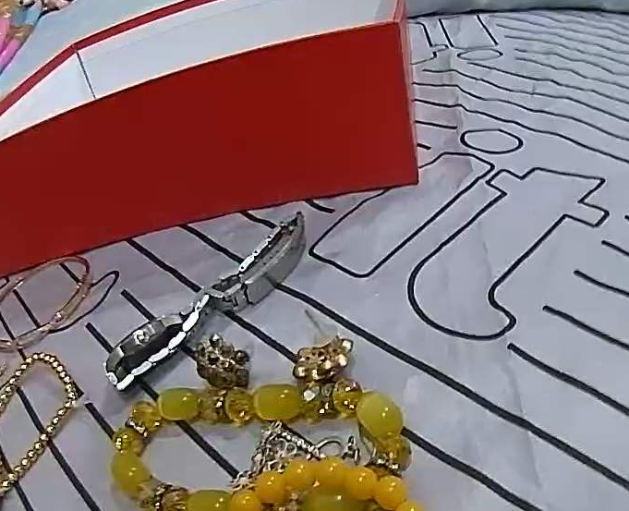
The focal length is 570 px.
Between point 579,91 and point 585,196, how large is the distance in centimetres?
10.0

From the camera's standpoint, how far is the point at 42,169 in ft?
0.738

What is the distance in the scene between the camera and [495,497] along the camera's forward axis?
4.66 inches

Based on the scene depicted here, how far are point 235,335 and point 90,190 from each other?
102 millimetres

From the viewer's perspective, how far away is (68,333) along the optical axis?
0.694ft

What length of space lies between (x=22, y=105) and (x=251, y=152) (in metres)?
0.198

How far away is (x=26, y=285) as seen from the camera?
24.9 cm

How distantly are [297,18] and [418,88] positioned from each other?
0.368 feet

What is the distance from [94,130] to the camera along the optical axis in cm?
21.3

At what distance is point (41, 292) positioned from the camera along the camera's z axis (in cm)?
24.1

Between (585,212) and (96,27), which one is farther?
(96,27)

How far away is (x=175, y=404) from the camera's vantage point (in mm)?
162

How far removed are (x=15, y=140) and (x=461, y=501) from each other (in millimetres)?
216

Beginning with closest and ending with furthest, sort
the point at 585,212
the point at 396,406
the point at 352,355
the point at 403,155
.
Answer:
the point at 396,406
the point at 352,355
the point at 585,212
the point at 403,155

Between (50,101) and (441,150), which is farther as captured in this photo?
(50,101)

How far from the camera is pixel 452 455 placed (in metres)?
0.131

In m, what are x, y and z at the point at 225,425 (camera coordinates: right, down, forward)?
(-0.026, 0.047, 0.158)

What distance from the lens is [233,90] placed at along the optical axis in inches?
7.92

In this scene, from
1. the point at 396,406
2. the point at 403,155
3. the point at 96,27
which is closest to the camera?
the point at 396,406

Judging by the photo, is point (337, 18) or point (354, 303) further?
point (337, 18)

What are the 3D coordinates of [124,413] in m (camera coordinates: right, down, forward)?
(-0.063, 0.046, 0.172)

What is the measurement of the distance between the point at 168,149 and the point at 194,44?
0.606 feet

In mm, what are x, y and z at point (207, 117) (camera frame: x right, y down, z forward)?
(-41, -52, 209)
